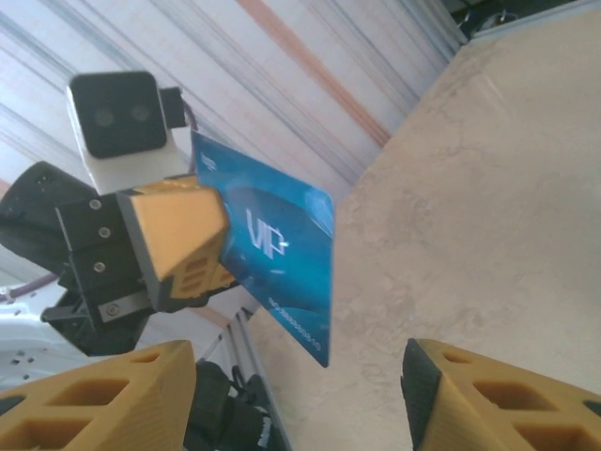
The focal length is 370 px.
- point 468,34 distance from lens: 30.3 inches
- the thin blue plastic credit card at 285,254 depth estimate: 4.2 inches
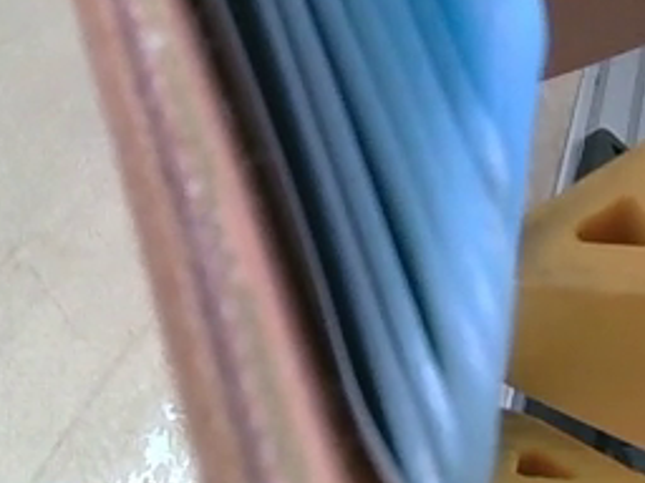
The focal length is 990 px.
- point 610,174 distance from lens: 3.1 inches
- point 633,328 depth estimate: 2.9 inches
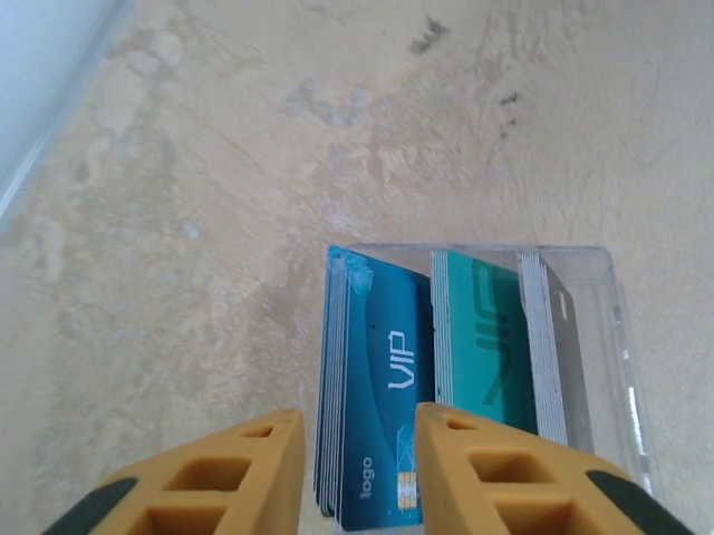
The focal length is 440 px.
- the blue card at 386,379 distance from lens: 6.0 inches
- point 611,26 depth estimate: 10.0 inches
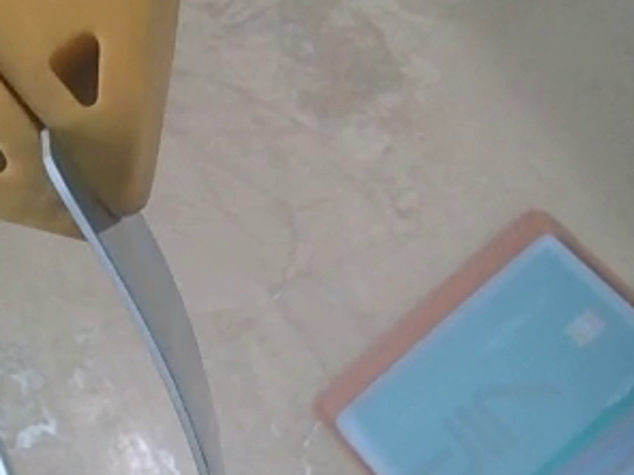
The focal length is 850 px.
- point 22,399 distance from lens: 12.9 inches
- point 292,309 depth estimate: 12.4 inches
